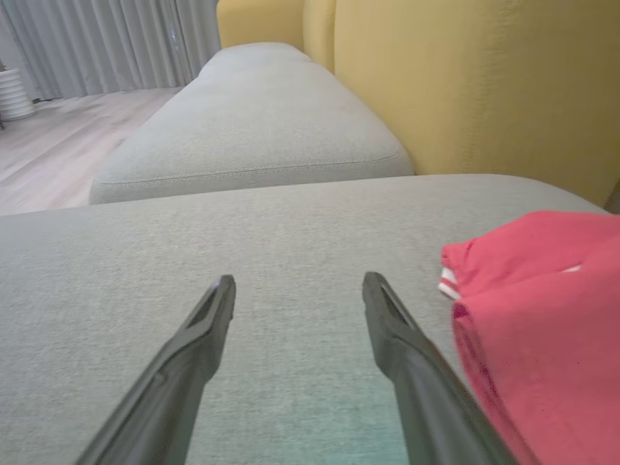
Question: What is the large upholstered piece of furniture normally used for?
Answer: Sitting or lounging

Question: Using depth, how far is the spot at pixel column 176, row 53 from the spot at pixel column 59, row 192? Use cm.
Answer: About 238.6 centimeters

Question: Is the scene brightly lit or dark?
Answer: The scene is brightly and fairly evenly lit.

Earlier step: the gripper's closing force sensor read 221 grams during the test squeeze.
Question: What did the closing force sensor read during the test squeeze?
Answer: It read 221 grams during the test squeeze.

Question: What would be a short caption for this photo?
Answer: Gripper over a sofa with red-pink fabric

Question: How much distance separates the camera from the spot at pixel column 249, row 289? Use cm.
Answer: About 20.1 centimeters

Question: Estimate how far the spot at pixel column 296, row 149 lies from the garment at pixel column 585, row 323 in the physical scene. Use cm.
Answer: About 45.6 centimeters

